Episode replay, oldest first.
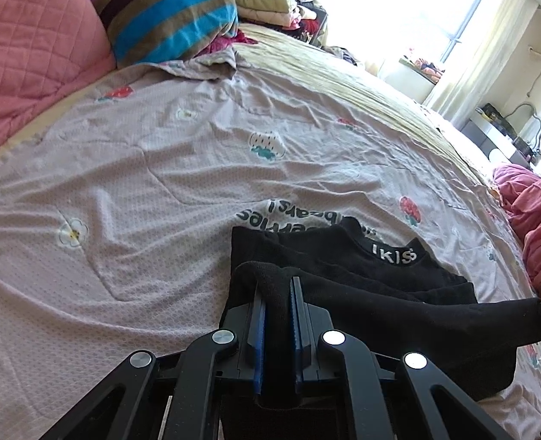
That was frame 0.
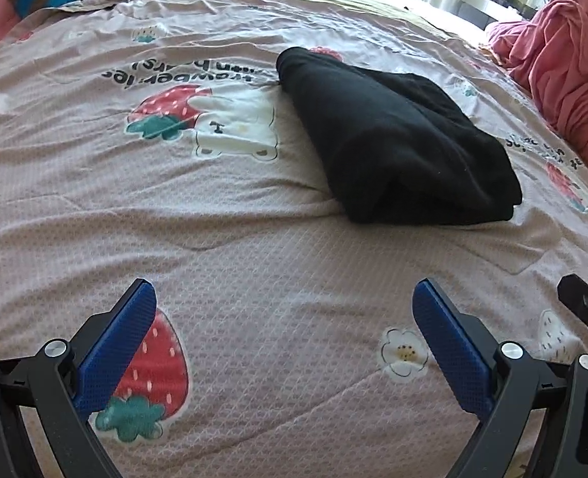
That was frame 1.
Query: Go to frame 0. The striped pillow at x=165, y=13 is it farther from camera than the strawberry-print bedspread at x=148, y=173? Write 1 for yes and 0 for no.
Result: 1
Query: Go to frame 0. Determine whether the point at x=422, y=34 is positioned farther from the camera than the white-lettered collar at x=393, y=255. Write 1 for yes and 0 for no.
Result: 1
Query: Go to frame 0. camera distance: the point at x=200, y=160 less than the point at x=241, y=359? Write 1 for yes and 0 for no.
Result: 0
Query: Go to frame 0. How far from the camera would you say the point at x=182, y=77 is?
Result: Estimated at 46.1 cm.
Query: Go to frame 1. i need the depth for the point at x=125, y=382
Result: About 13.0 cm.
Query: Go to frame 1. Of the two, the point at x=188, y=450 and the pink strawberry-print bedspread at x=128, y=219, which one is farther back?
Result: The more distant is the pink strawberry-print bedspread at x=128, y=219.
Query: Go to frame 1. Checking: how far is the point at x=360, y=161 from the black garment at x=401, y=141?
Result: They're about 3.5 cm apart.
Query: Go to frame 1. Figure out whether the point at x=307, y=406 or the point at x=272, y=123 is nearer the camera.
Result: Pretty sure it's the point at x=307, y=406.
